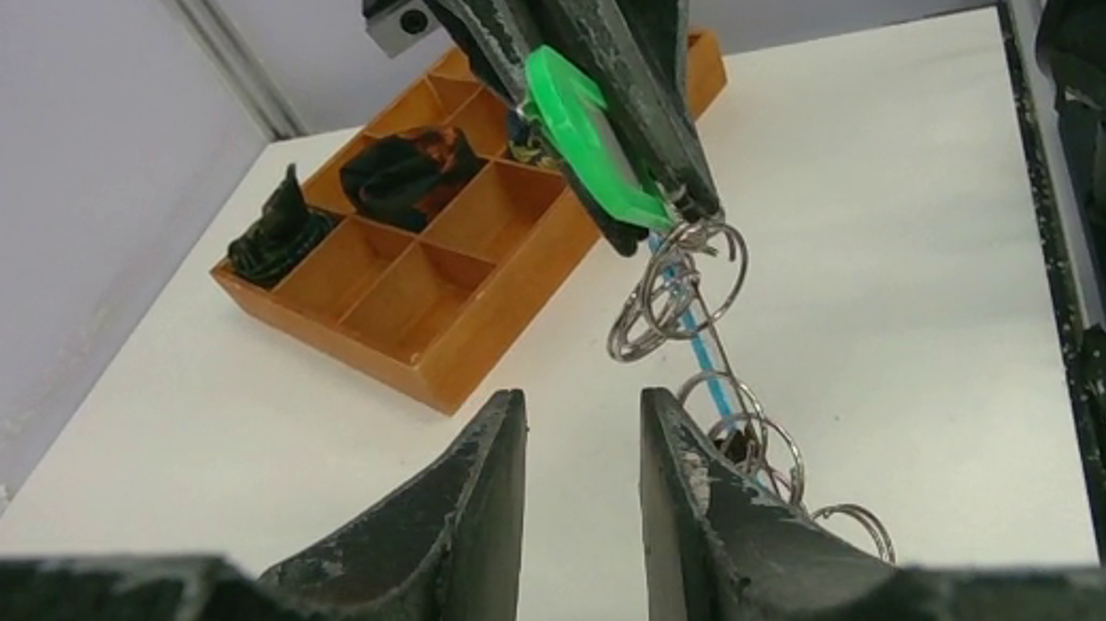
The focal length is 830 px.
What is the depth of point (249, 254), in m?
0.610
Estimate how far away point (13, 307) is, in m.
0.651
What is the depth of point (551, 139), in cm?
11.7
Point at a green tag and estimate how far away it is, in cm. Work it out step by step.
Location: (564, 96)
Endpoints: (535, 51), (640, 226)
Apparent size = √((640 − 535)² + (226 − 51)²) = 204 px
True size ≈ 2.9 cm
Depth = focal length × true size ÷ apparent size = 830 × 2.9 ÷ 204 = 11.8 cm
